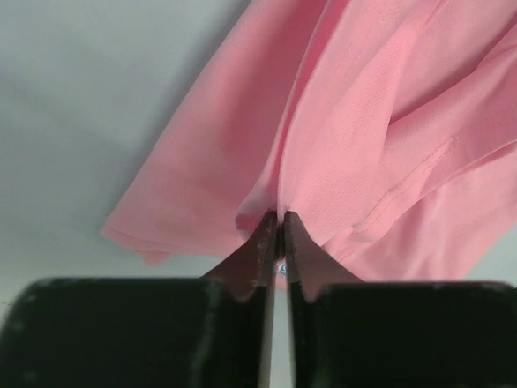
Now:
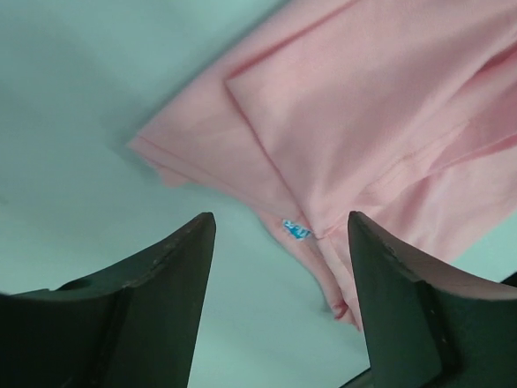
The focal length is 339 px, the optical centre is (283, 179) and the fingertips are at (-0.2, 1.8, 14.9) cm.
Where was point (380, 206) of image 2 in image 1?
[373, 241]
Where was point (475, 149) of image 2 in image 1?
[465, 165]
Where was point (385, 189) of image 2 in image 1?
[375, 224]
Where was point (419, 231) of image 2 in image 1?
[423, 252]
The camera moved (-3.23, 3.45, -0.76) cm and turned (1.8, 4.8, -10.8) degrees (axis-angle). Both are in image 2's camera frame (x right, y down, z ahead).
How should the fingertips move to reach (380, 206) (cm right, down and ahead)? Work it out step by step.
Same point in image 1: (373, 241)
Lens distortion: small
With the camera's turn undone = (373, 241) rotated by (-1.8, -4.8, 10.8) degrees = (330, 264)
Disparity in y = 264 - 206 = 58 px
Pixels from centre = 264 - 179 = 85 px
Depth = (focal length × move down - pixels from centre × move ahead) / disparity = (339 × 3.45 - 85 × (-0.76)) / 58 = (1169.55 - (-64.6)) / 58 = 1234.15 / 58 = 21.3 cm
Right of the camera = (x - centre x) × depth / focal length = (380 - 283) × 21.3 / 339 = 6.1 cm
Down from the camera = (y - centre y) × depth / focal length = (206 - 179) × 21.3 / 339 = 1.7 cm
Offset = (right, down, depth) - fingertips = (6.1, 1.7, 21.3) - (-0.2, 1.8, 14.9) = (6.3, -0.1, 6.4) cm
Between the fingers? no
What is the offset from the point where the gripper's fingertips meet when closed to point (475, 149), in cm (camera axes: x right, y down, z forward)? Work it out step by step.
Same point in image 1: (465, 165)
Lens distortion: small
With the camera's turn undone = (465, 165) rotated by (-1.8, -4.8, 10.8) degrees = (429, 206)
Disparity in y = 206 - 149 = 57 px
Pixels from centre = 206 - 179 = 27 px
Depth = (focal length × move down - pixels from centre × move ahead) / disparity = (339 × 3.45 - 27 × (-0.76)) / 57 = (1169.55 - (-20.52)) / 57 = 1190.07 / 57 = 20.9 cm
Right of the camera ≈ 12.0 cm
Down from the camera ≈ -1.9 cm
Offset = (right, down, depth) - fingertips = (12.0, -1.9, 20.9) - (-0.2, 1.8, 14.9) = (12.2, -3.7, 6.0) cm
Between the fingers? no
